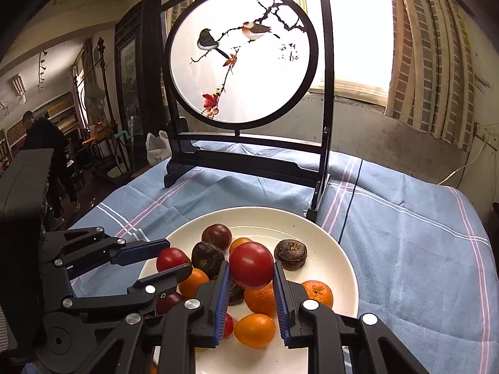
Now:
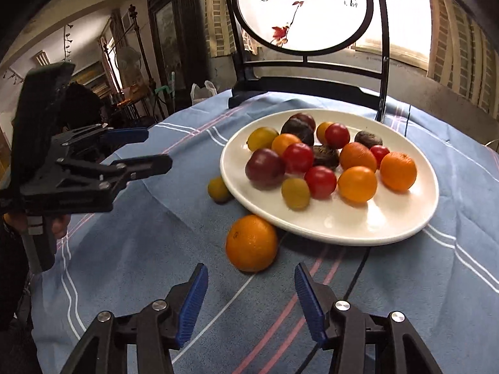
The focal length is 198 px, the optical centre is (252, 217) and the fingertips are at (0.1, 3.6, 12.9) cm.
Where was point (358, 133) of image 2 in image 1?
[279, 244]
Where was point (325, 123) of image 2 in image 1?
[241, 239]
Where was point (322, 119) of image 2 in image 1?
[243, 221]
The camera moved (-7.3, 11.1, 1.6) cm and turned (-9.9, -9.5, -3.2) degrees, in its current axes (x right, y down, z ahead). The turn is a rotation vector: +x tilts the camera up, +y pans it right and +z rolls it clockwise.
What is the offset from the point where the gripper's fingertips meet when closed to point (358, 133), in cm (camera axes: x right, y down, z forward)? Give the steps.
Same point in image 1: (279, 244)
Lens distortion: too large to triangulate
Depth by eye: about 22.8 cm
Right of the camera: about 14.8 cm
Down from the camera: about -11.6 cm
From the fingertips = (right, down, depth) - fingertips = (14.8, -11.6, 22.8) - (0.1, 3.6, 12.9) = (14.7, -15.2, 9.9) cm
If I closed now, would that point be between the fingertips? no
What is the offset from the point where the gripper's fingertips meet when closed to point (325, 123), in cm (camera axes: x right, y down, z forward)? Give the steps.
Same point in image 1: (241, 239)
Lens distortion: too large to triangulate
Depth by eye: about 22.6 cm
Right of the camera: about 9.5 cm
Down from the camera: about -12.2 cm
From the fingertips = (right, down, depth) - fingertips = (9.5, -12.2, 22.6) - (0.1, 3.6, 12.9) = (9.4, -15.8, 9.7) cm
If I closed now, would that point be between the fingertips? no
